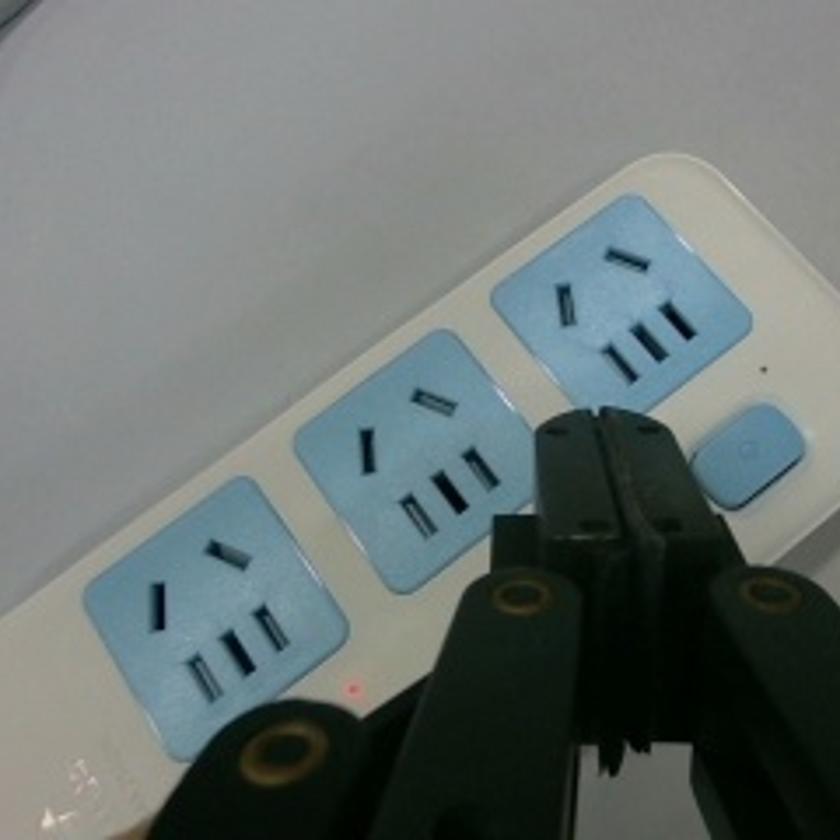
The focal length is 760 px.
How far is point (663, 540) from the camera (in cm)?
7.5
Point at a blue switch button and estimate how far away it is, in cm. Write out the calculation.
Pixel: (747, 456)
Edge pixels: (723, 424), (771, 484)
Apparent size = sqrt((771 - 723)**2 + (484 - 424)**2) = 77 px
Physical size ~ 1.3 cm
Depth = focal length * physical size / apparent size = 760 * 1.3 / 77 = 12.8 cm
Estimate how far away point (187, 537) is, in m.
0.127
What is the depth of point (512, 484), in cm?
12.7
